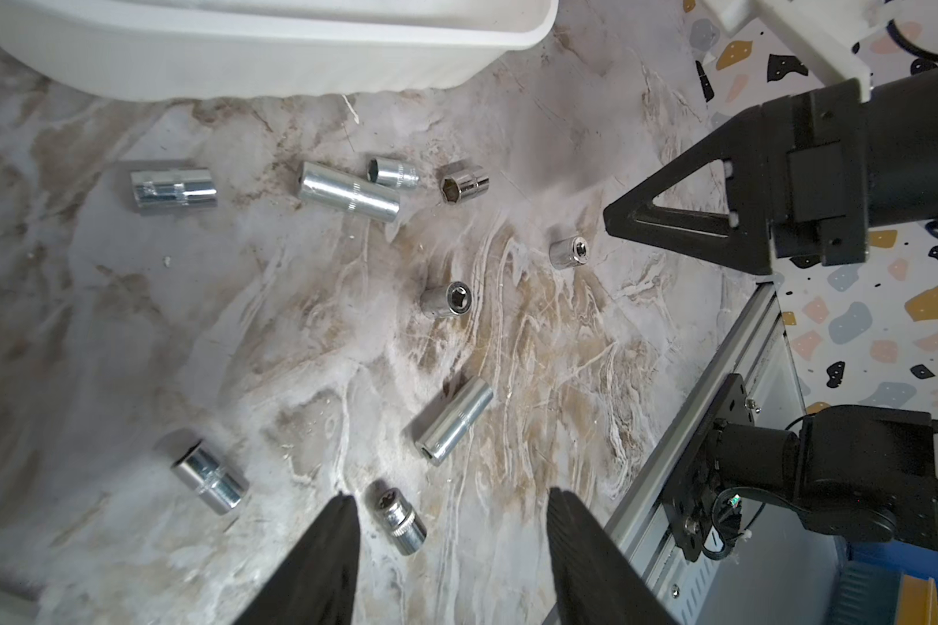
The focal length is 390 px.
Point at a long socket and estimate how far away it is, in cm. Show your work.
Pixel: (348, 193)
Opposite edges: (299, 178), (399, 207)
Span in the image = √((399 − 299)² + (207 − 178)²) = 104 px
Actual span ≈ 4.7 cm
Distance from the camera = focal length × actual span / span in the image = 390 × 4.7 / 104 = 17.6 cm
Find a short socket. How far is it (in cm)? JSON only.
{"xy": [396, 512], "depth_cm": 18.0}
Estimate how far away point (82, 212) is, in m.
0.137
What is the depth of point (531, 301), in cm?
26.7
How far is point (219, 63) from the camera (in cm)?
12.7
